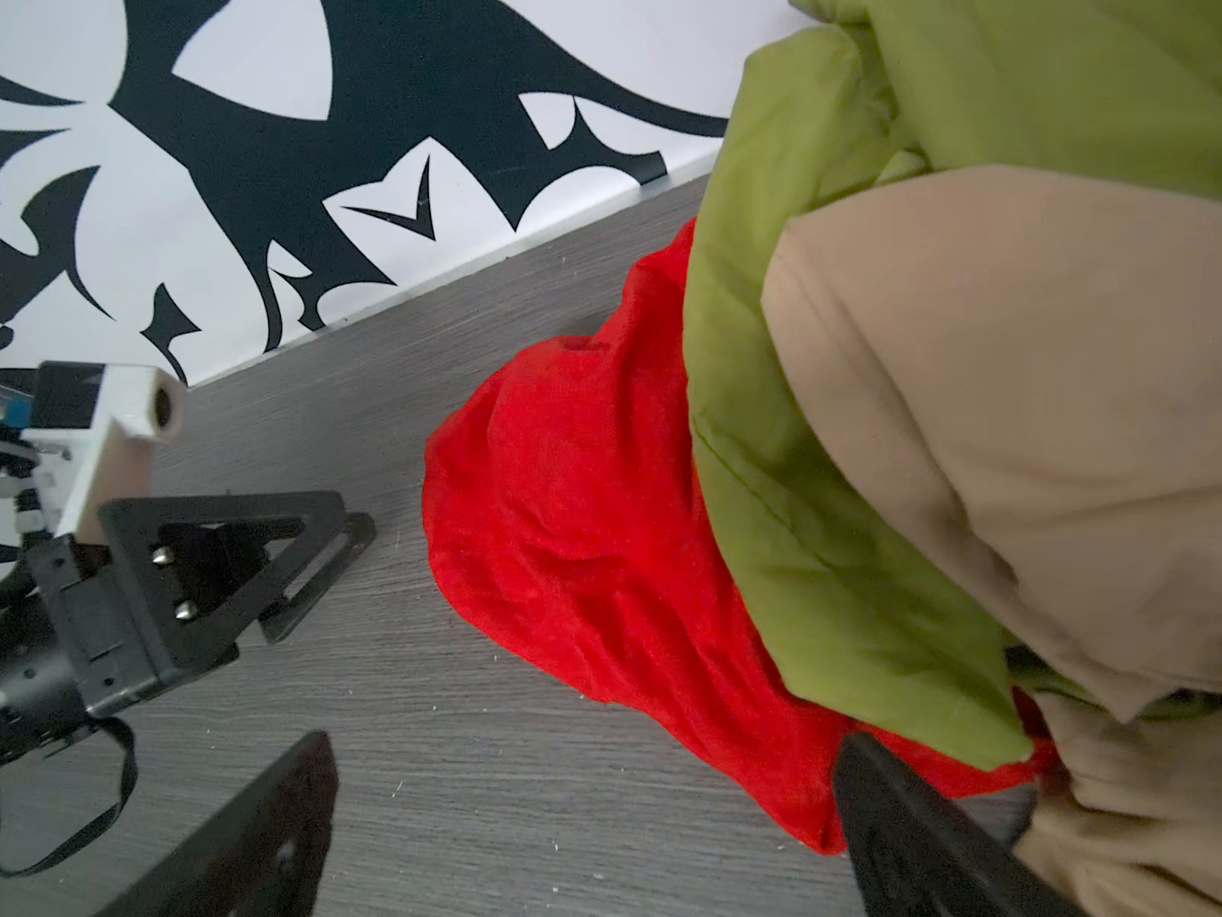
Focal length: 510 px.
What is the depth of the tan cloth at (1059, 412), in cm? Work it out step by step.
Real span: about 10.5 cm
Edge pixels: (1059, 175), (1059, 670)
Apparent span = 670 - 175 = 495 px
Distance from the camera = focal length * real span / apparent span = 510 * 10.5 / 495 = 10.8 cm
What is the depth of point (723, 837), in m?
0.196
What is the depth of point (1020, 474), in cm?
11.4
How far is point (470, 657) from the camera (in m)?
0.275
